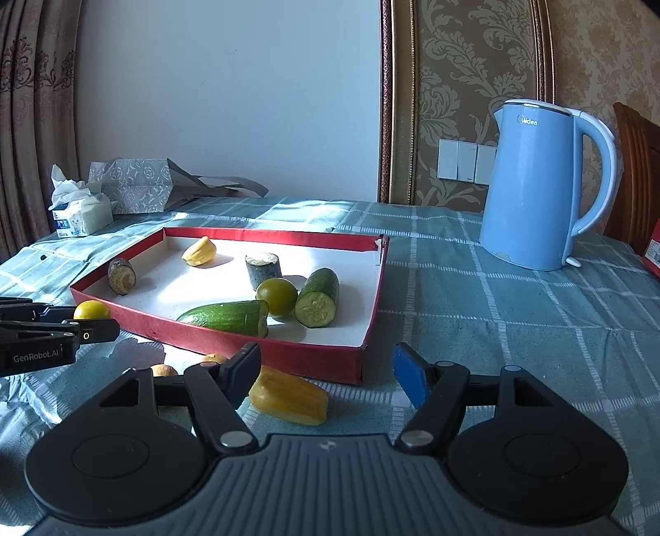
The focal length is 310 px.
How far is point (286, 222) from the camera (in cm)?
51.7
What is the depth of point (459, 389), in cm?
7.5
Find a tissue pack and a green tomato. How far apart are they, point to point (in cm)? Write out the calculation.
Tissue pack: pixel (81, 210), depth ≈ 47.6 cm
Green tomato: pixel (276, 296), depth ≈ 25.6 cm
Offset across the image ≈ 48.7 cm
Depth offset = 47.6 - 25.6 = 22.0 cm
Total distance = √(offset across the image² + depth offset²) = √(48.7² + 22.0²) = 53.4 cm
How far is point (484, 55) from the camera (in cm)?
48.6
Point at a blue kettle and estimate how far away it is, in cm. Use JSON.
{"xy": [536, 190], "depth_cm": 33.1}
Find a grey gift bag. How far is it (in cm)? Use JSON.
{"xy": [136, 186], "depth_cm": 58.0}
